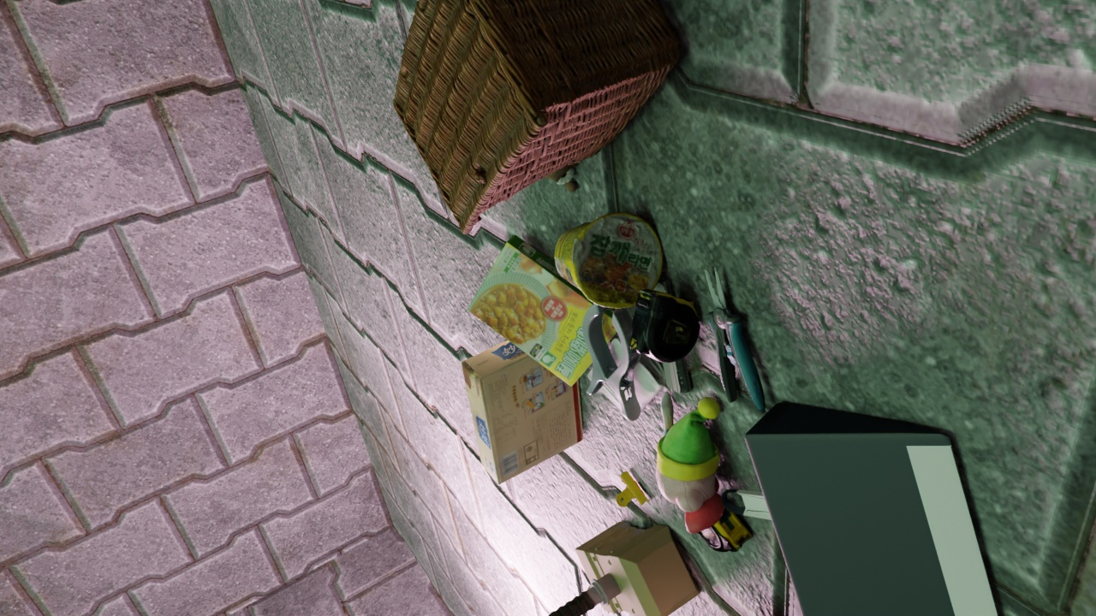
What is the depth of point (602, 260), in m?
0.791
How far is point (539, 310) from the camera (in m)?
0.951
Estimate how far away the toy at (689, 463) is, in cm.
87.0
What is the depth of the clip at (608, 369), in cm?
89.7
